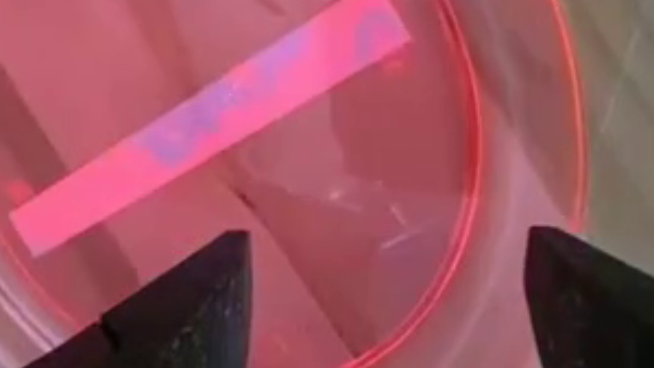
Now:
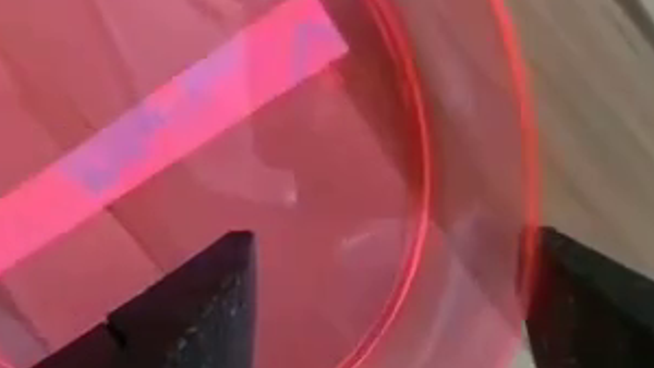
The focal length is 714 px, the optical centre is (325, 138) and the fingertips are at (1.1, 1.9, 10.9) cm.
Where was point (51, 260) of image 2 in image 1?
[122, 225]
